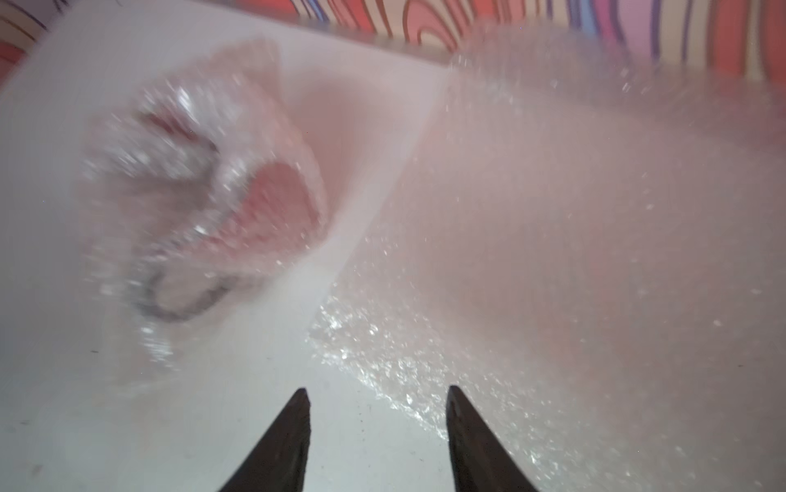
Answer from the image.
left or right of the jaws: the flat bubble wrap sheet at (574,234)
It's right for the flat bubble wrap sheet at (574,234).
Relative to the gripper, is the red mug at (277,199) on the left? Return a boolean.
True
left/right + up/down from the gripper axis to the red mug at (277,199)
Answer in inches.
Aligning the claw with the red mug at (277,199) in the end effector's frame takes 2.5 in left and 1.5 in up.
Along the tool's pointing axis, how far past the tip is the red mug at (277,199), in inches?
About 3.6 in, forward only.
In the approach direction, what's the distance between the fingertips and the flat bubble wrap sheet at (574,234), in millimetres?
About 125 mm, forward only.
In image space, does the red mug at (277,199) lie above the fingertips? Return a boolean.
True.
